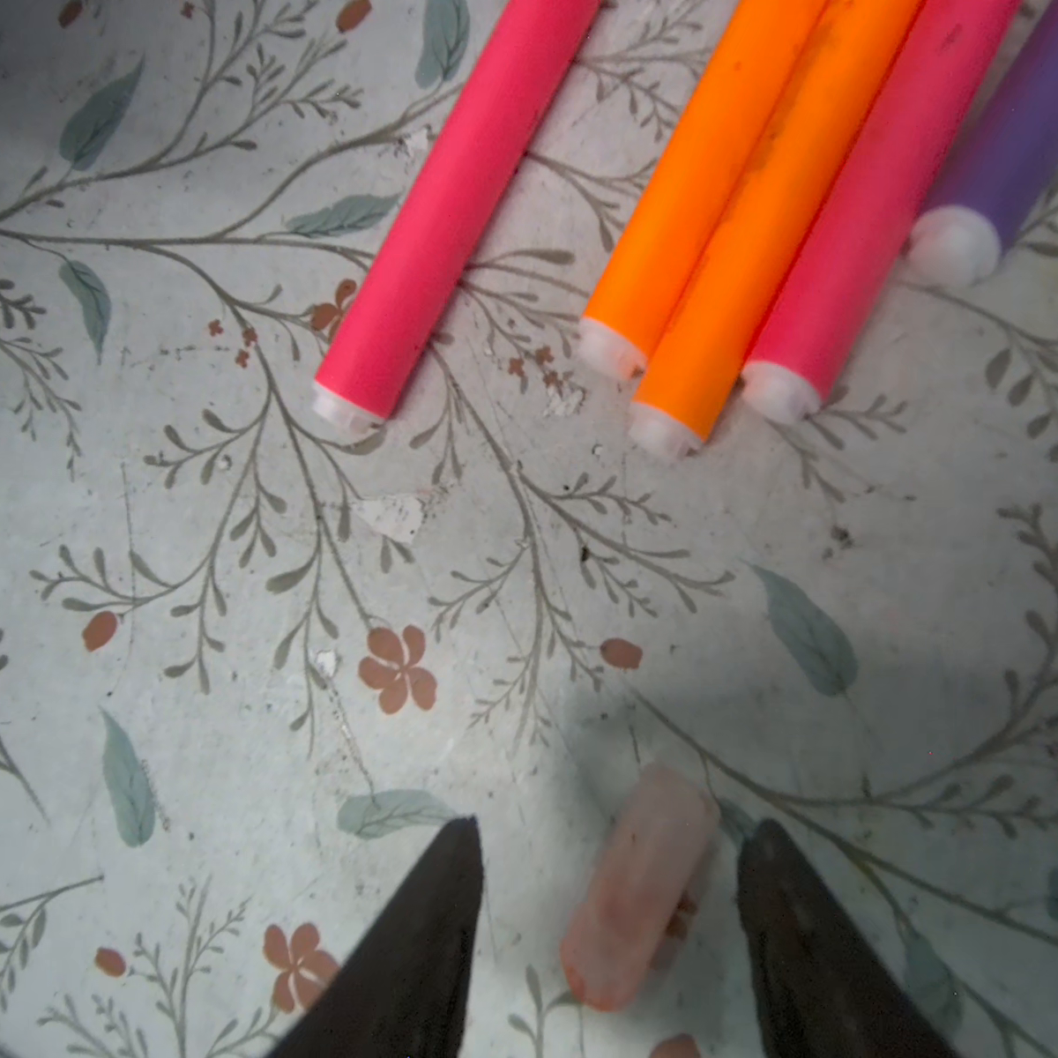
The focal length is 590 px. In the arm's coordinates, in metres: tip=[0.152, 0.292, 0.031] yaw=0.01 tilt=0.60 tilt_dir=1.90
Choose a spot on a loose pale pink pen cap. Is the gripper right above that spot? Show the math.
Loose pale pink pen cap: at (642, 897)
Spot straight below the gripper: (623, 821)
Error right in the picture ≈ 0.004 m
Error up in the picture ≈ -0.012 m
Picture right, in the arm's axes = (cos(yaw), sin(yaw)) = (cos(0.01), sin(0.01)) = (1.000, 0.010)
Picture up, in the arm's axes = (-sin(yaw), cos(yaw)) = (-0.010, 1.000)
Move = error right × picture right + error up × picture up = 0.004 × (1.000, 0.010) + (-0.012) × (-0.010, 1.000) = (0.004, -0.012) m
Goal = tip + move = (0.152, 0.292) + (0.004, -0.012) = (0.156, 0.280) m
Distance to move = √(0.004² + (-0.012)²) = 0.013 m
Lined up (within 0.02 m)? 0.013 < 0.02, so yes
